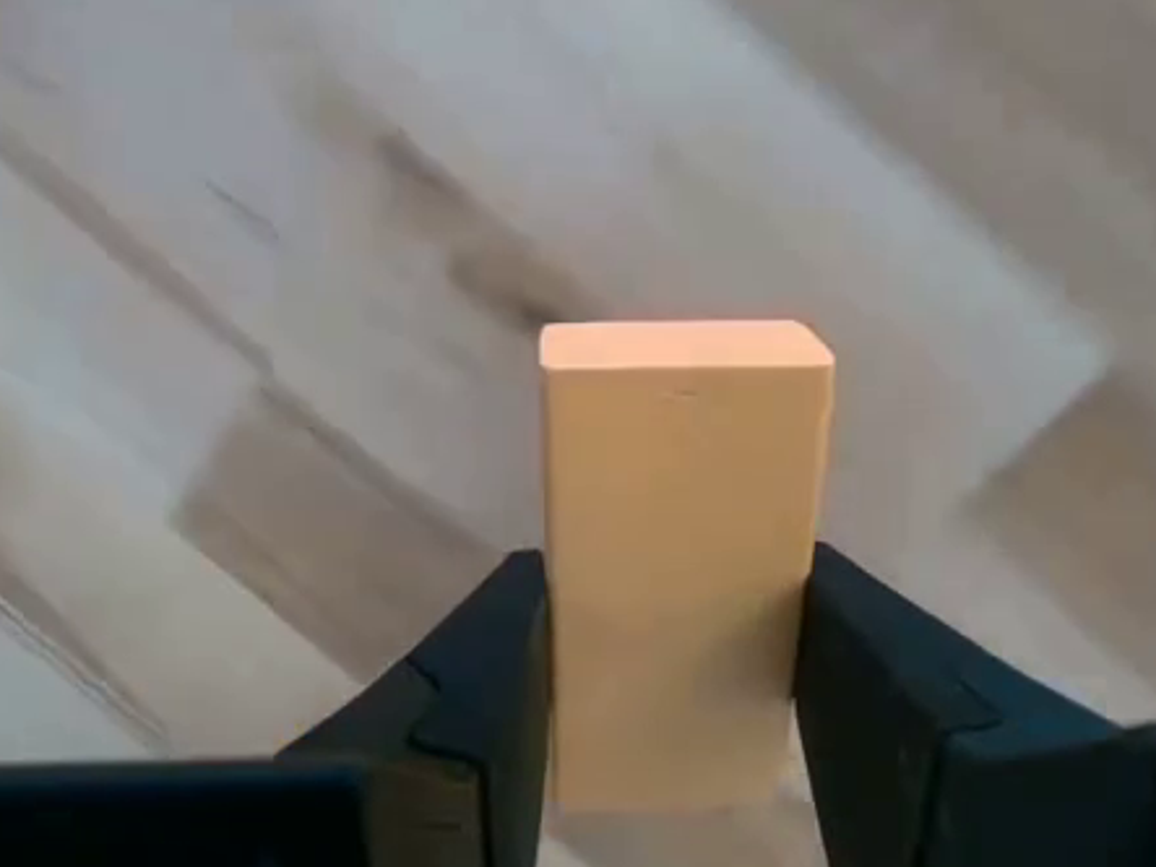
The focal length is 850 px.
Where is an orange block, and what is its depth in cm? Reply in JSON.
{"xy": [688, 402], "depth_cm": 8.5}
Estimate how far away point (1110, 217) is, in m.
0.119
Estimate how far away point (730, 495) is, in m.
0.089
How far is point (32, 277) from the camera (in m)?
0.156
